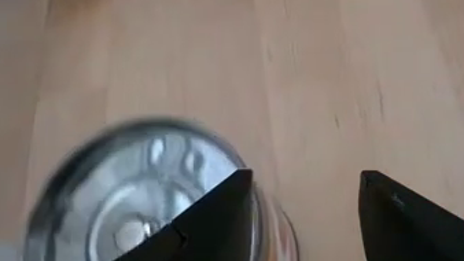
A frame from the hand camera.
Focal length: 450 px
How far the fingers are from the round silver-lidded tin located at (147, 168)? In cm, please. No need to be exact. 6 centimetres
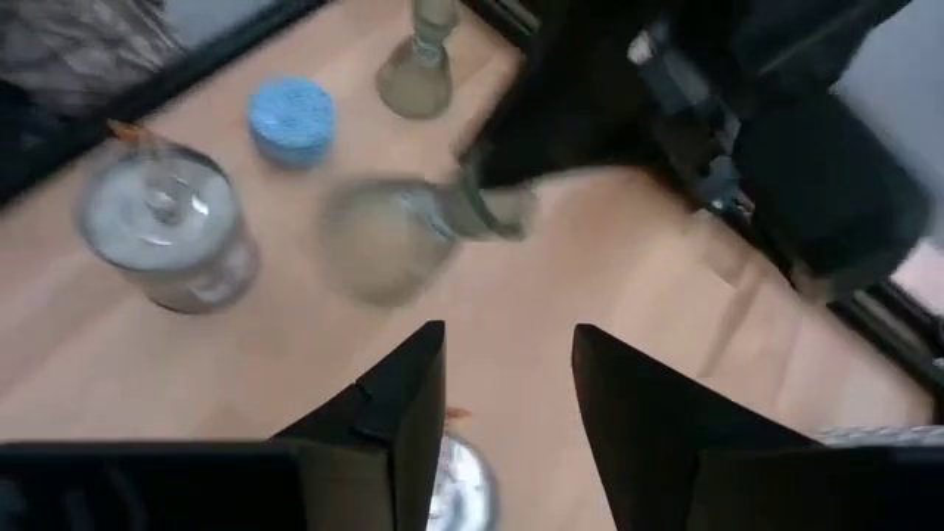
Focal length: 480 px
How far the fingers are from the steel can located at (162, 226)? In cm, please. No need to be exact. 22 centimetres
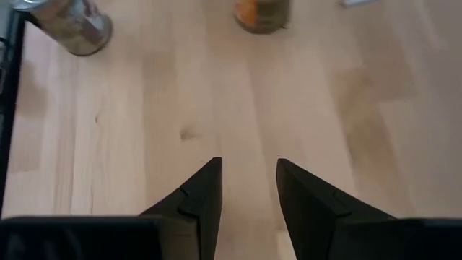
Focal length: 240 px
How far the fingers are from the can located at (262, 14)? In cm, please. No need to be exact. 23 centimetres
